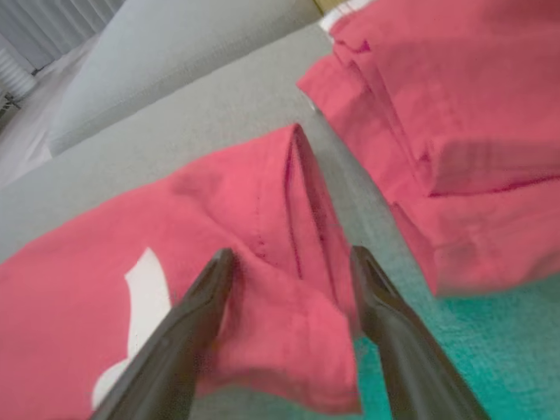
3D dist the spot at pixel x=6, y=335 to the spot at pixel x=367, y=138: 21.6 cm
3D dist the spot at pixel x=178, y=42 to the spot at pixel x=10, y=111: 323.2 cm
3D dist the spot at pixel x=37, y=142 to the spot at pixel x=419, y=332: 229.3 cm
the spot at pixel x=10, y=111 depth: 265.9 cm
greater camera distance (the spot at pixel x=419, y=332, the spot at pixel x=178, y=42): the spot at pixel x=178, y=42
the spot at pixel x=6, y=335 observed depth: 15.1 cm
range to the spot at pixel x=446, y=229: 8.2 cm
